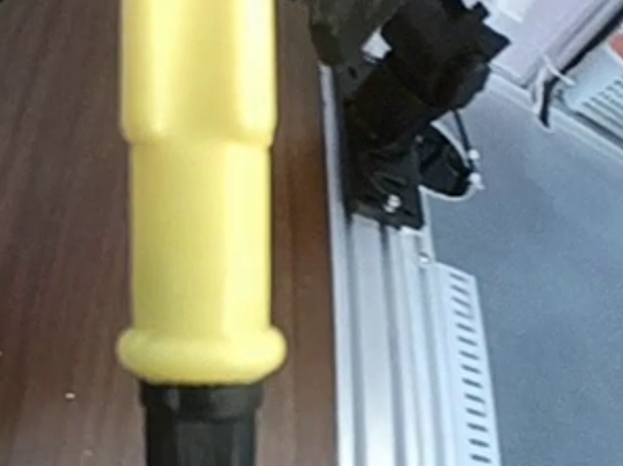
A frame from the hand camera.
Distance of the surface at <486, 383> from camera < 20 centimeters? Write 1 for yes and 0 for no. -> 0
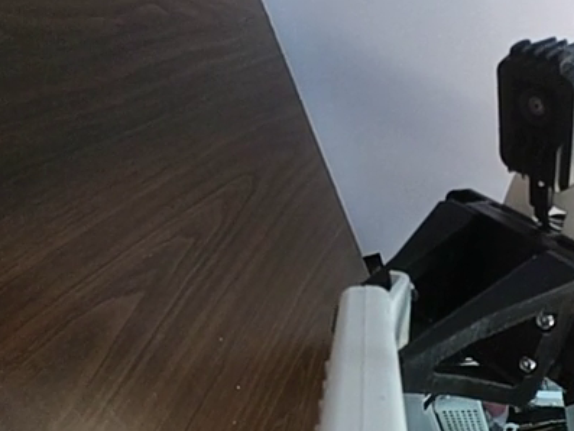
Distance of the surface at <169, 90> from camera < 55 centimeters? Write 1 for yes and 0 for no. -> 1
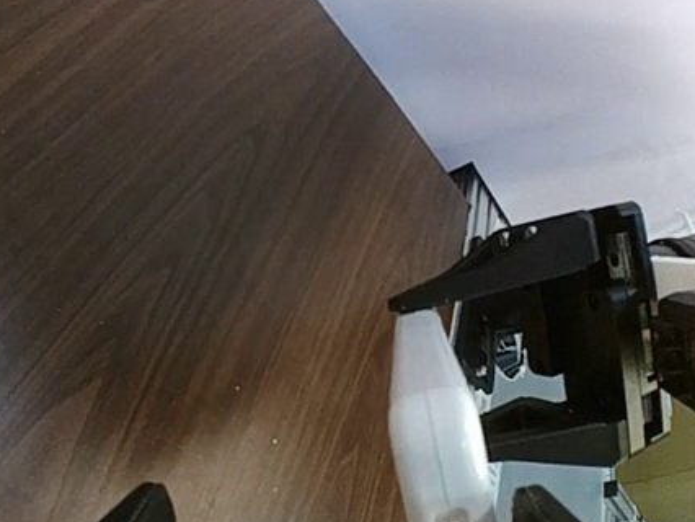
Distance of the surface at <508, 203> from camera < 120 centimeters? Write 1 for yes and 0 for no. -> 1
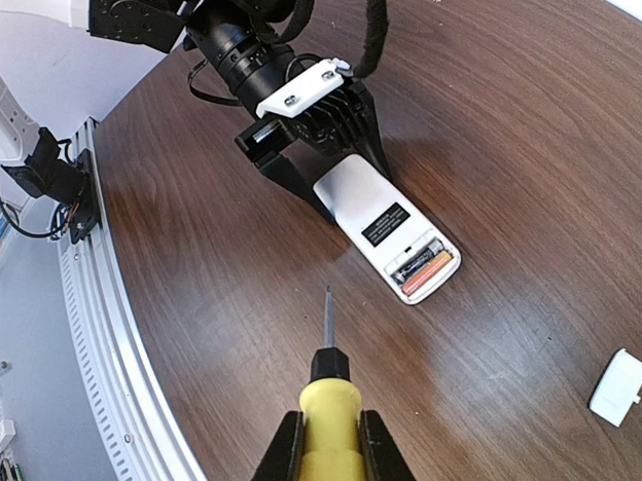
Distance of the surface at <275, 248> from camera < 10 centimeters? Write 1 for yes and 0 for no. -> 0
